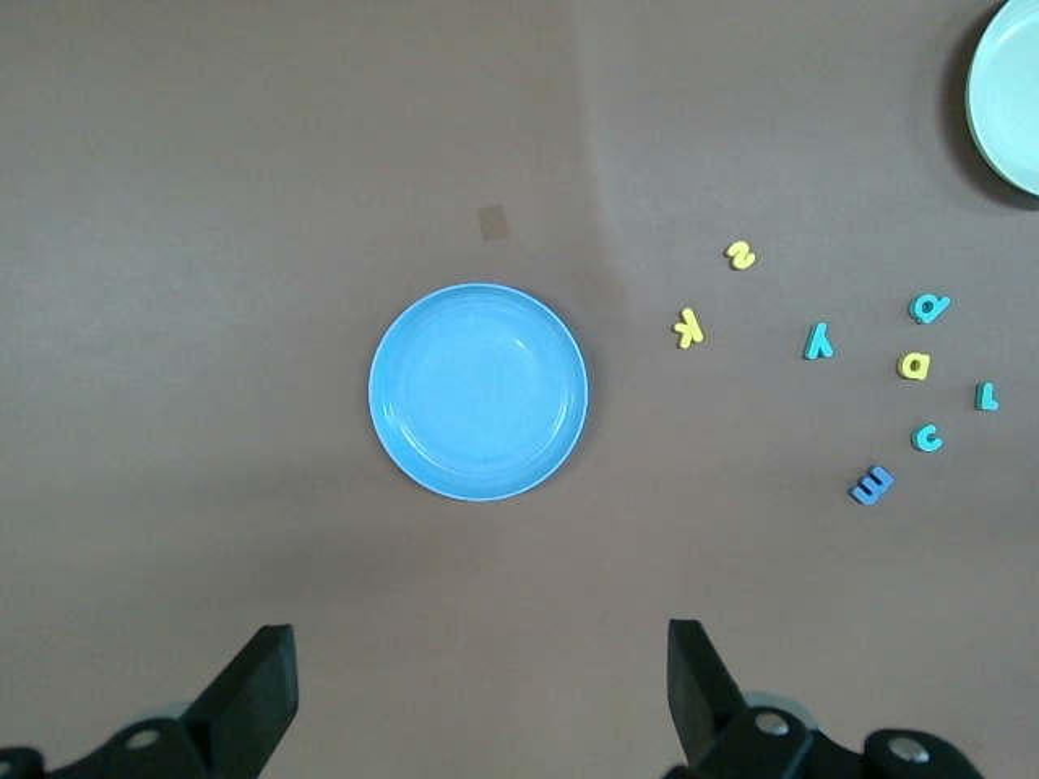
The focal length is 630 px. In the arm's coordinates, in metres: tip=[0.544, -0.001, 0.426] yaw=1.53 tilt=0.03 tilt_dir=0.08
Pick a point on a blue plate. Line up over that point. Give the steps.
Blue plate: at (478, 385)
Where the gripper would land: (512, 409)
Error right in the image ≈ -0.031 m
Error up in the image ≈ 0.024 m
Image right, in the arm's axes = (cos(yaw), sin(yaw)) = (cos(1.53), sin(1.53)) = (0.041, 0.999)
Image up, in the arm's axes = (-sin(yaw), cos(yaw)) = (-0.999, 0.041)
Move = error right × image right + error up × image up = -0.031 × (0.041, 0.999) + 0.024 × (-0.999, 0.041) = (-0.025, -0.030) m
Goal = tip + move = (0.544, -0.001) + (-0.025, -0.030) = (0.519, -0.031) m
Length of the move = √((-0.025)² + (-0.030)²) = 0.039 m
Lined up to begin with (within 0.02 m)? 0.039 ≥ 0.02, so no
